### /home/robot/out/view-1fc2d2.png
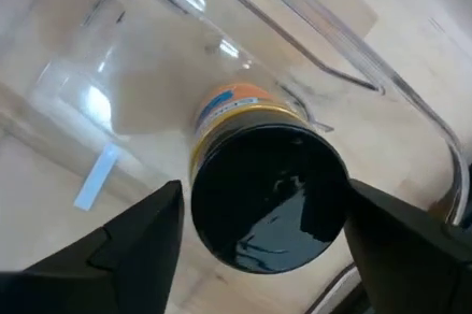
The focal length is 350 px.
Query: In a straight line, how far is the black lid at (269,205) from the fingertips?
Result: approx. 0.8 cm
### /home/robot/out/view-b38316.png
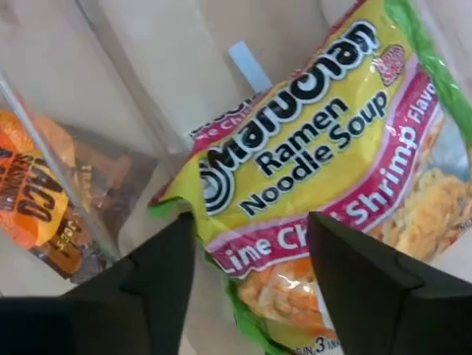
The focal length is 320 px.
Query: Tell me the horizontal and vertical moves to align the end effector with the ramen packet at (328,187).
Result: 2.6 cm to the right, 1.1 cm up
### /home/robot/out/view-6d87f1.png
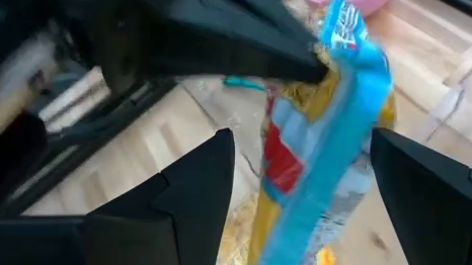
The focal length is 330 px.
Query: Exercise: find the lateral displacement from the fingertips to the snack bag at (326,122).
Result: 0.6 cm to the right
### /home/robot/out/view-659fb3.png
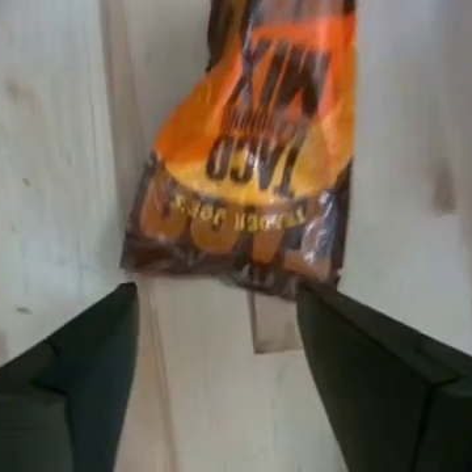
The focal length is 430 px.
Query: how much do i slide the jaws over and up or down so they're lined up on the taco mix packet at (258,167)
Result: 1.4 cm to the right, 2.6 cm up
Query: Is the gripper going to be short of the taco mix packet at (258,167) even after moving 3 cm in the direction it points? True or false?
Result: true
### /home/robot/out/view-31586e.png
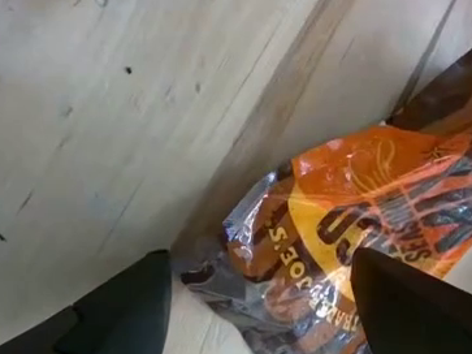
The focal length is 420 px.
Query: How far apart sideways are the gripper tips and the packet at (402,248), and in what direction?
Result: 3.4 cm to the right
